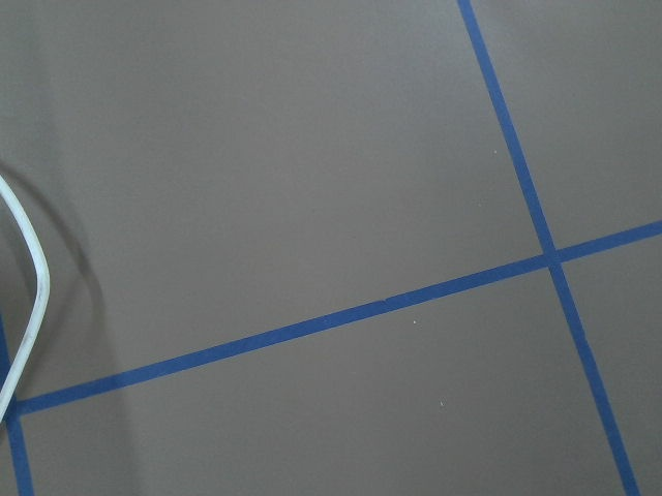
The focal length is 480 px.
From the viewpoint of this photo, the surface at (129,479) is 0.33m away.
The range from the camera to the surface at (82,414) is 0.33m.
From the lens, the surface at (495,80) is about 0.38m away.
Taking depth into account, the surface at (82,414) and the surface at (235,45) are 0.29m apart.
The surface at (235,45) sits 0.38m from the camera.
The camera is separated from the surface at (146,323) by 0.34m.
